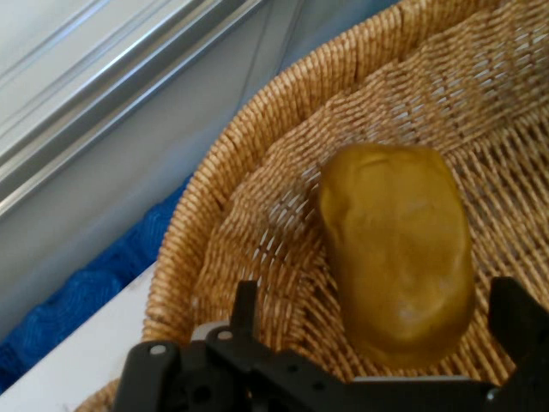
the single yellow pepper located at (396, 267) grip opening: 2.0 in
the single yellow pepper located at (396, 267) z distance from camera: 7.1 in
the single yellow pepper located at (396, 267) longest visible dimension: 3.3 in
